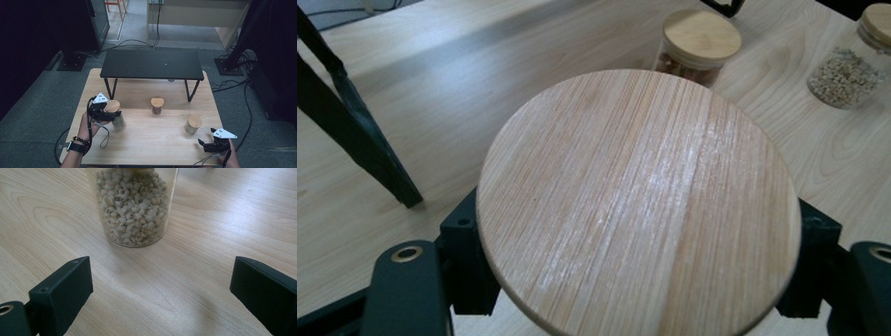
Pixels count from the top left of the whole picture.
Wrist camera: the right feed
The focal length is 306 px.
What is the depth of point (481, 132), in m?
0.369
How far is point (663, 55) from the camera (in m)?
0.342
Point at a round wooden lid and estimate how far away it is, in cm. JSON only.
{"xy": [640, 203], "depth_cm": 7.2}
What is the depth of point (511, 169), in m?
0.077
